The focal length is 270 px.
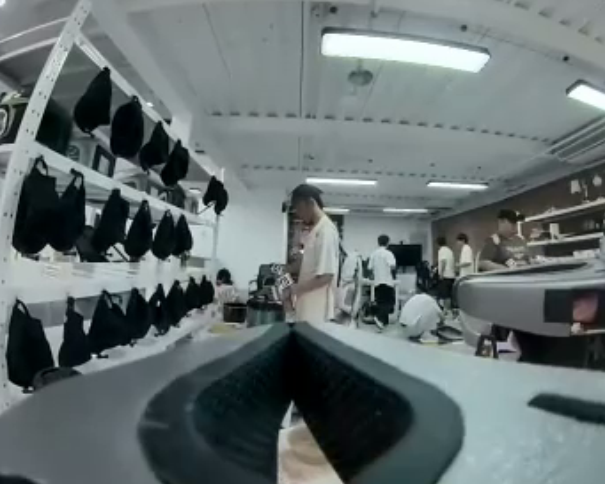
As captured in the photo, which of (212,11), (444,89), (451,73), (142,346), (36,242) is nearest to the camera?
(36,242)

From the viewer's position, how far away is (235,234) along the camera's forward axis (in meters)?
5.374

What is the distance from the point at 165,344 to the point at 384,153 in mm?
3889

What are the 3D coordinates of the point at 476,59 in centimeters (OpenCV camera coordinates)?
(123.1, -119.3, 139.6)

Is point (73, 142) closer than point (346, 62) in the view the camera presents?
Yes

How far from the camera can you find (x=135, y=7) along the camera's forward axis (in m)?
1.148

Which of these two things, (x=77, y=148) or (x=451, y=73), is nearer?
(x=77, y=148)

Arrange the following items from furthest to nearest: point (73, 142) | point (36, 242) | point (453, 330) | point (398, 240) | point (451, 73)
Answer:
point (398, 240), point (453, 330), point (451, 73), point (73, 142), point (36, 242)

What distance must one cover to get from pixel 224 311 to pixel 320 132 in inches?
95.05

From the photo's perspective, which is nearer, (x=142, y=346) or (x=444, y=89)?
(x=142, y=346)

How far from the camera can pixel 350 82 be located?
179.9 cm

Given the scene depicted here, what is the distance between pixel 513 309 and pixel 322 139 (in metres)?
3.854

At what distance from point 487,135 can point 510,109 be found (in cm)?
72.9

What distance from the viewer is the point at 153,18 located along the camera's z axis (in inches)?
56.63

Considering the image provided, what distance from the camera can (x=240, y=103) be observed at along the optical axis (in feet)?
9.194

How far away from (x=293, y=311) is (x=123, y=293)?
1.032 metres

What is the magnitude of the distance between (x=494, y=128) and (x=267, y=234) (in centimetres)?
431.7

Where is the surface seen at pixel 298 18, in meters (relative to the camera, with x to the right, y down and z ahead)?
(-0.004, -1.651, 1.564)

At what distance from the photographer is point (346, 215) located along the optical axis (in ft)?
18.093

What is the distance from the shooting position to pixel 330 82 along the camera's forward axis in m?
2.371

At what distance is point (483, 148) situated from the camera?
133.25 inches

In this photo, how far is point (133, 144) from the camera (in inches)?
37.63

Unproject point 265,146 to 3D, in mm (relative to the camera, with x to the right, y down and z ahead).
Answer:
(-585, -1507, 4000)
